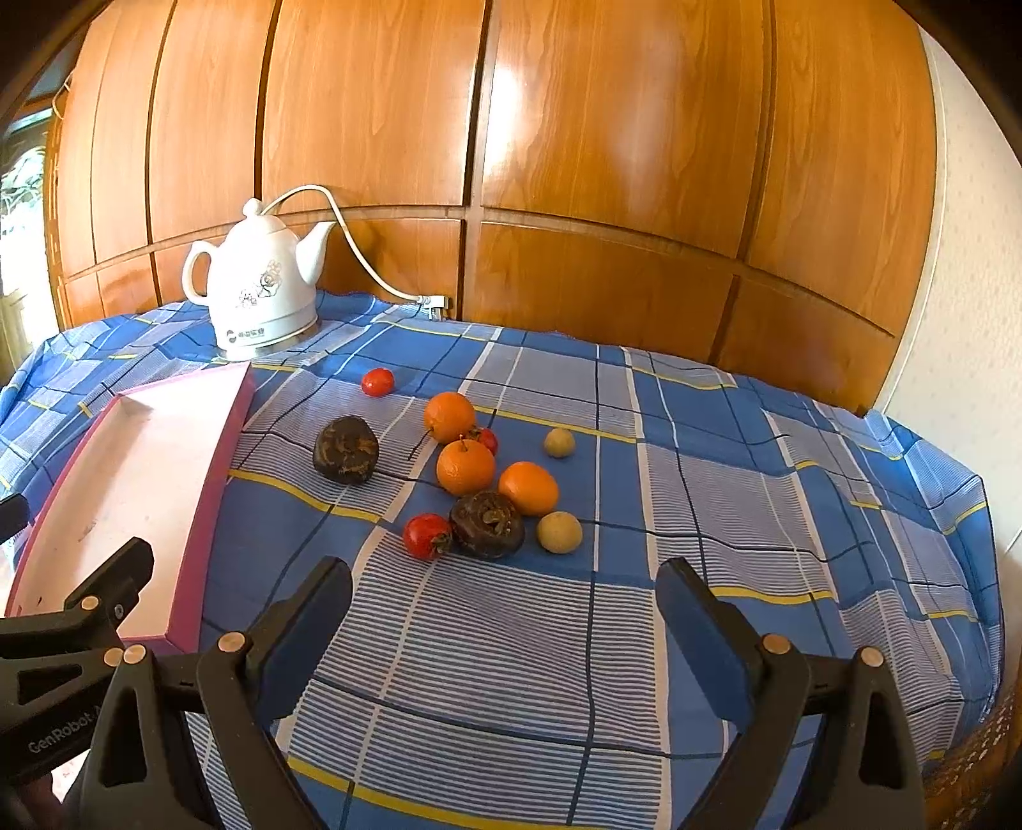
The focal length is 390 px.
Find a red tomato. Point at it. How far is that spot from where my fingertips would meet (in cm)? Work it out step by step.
Where the fingertips would meet: pixel (506, 553), depth ≈ 12.9 cm
Red tomato: pixel (427, 534), depth ≈ 21.1 cm
Ahead = object depth - fingertip depth = 21.1 - 12.9 = 8.2 cm
Right of the fingertips ≈ -4.3 cm
Down from the fingertips ≈ 1.3 cm
Total distance = √(ahead² + right² + down²) = √(8.2² + (-4.3)² + 1.3²) = 9.3 cm
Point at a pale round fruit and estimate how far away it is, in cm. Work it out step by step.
Location: (559, 531)
Opposite edges: (537, 532), (582, 532)
Apparent size = 582 - 537 = 45 px
Actual size ≈ 2.7 cm
Depth = focal length × actual size / apparent size = 390 × 2.7 / 45 = 23.4 cm
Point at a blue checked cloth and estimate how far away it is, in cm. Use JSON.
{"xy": [527, 690], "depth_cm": 15.6}
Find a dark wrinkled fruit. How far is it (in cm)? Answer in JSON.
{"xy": [345, 453], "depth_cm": 25.2}
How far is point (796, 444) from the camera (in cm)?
33.5
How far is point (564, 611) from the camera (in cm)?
20.1
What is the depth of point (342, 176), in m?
0.448
